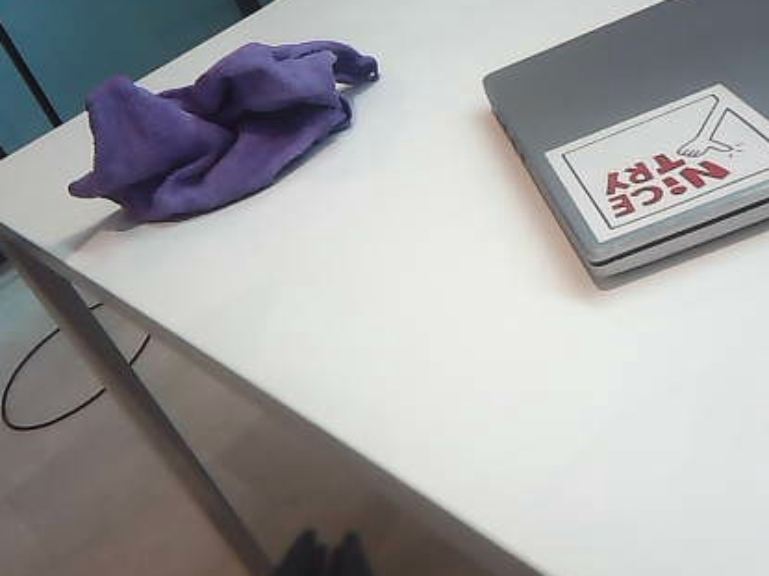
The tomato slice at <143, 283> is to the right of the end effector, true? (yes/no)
There isn't a tomato slice in this view.

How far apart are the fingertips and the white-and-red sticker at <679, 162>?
roughly 0.317 m

